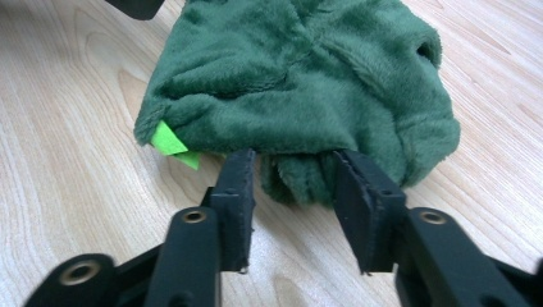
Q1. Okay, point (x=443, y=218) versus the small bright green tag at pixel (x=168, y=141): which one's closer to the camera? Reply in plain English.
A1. When point (x=443, y=218) and the small bright green tag at pixel (x=168, y=141) are compared by distance to the camera, the closer is point (x=443, y=218).

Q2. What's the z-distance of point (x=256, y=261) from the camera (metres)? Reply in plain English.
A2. From the lens, point (x=256, y=261) is about 0.130 metres away.

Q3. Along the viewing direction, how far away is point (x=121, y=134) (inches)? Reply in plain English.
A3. From the viewpoint of this photo, point (x=121, y=134) is 6.1 inches away.

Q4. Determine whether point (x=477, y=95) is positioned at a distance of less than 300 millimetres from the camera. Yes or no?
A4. yes

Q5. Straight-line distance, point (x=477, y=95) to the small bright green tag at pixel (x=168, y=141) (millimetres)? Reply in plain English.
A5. distance from point (x=477, y=95) to the small bright green tag at pixel (x=168, y=141) is roughly 224 millimetres

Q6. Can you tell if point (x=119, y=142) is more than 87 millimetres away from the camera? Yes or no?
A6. yes

